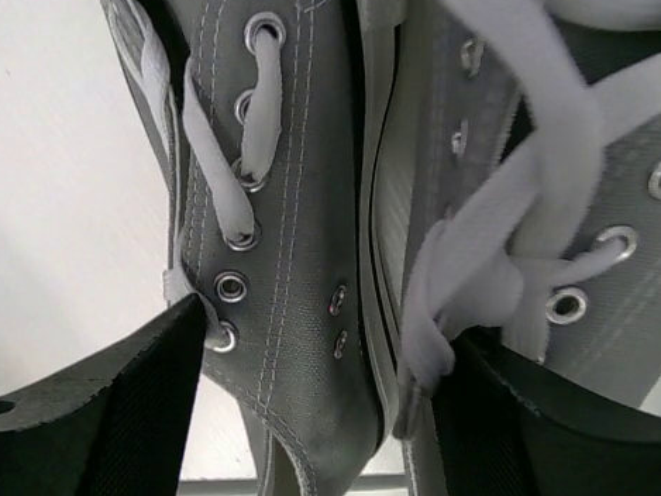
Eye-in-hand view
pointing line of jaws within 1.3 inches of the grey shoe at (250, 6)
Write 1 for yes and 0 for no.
0
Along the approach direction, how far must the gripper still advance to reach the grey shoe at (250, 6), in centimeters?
The forward distance from the fingertips along the approach axis to the grey shoe at (250, 6) is 3 centimeters.
